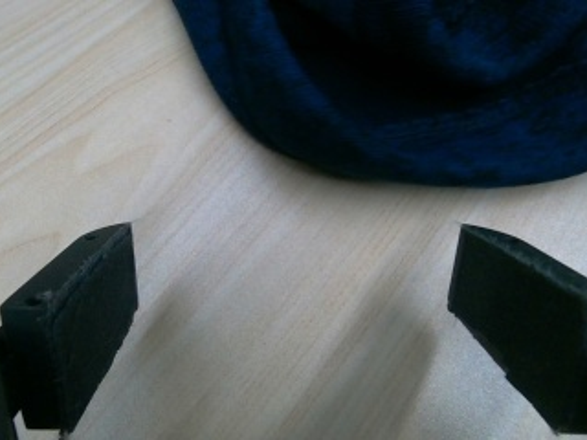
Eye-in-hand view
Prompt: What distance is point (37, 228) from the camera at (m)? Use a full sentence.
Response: Along the camera's viewing axis, point (37, 228) is 0.121 m out.

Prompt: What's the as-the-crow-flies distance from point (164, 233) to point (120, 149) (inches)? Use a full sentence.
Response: Point (164, 233) and point (120, 149) are 1.4 in apart.

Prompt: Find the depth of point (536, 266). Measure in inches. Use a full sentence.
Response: Along the camera's viewing axis, point (536, 266) is 2.9 in out.

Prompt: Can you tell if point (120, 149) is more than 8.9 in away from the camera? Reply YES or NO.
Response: NO.

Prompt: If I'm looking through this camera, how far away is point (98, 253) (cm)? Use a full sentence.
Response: The range from the camera to point (98, 253) is 7.3 cm.

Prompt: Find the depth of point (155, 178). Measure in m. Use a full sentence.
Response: Point (155, 178) lies at roughly 0.131 m from the camera.

